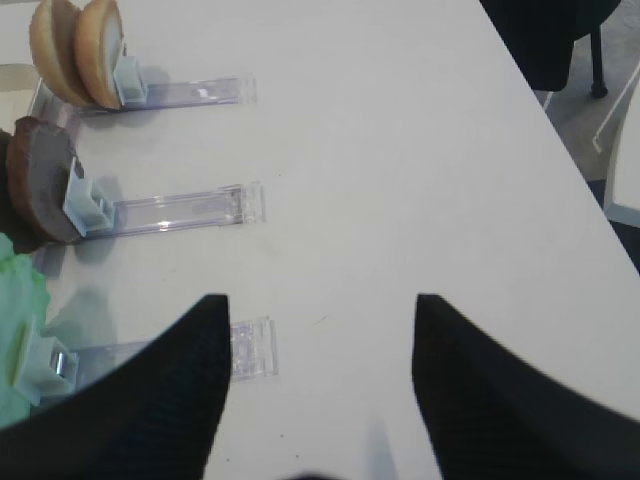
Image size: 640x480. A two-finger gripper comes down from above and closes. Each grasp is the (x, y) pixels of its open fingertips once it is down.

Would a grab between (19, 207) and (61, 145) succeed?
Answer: No

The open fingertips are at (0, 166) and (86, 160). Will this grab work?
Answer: Yes

